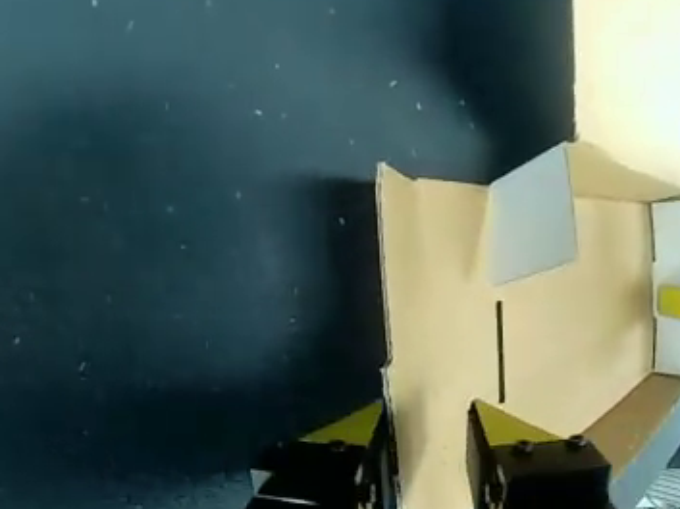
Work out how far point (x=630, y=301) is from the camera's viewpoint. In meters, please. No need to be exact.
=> 0.22
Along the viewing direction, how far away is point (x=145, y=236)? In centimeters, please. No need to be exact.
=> 10
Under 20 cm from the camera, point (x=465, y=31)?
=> Yep
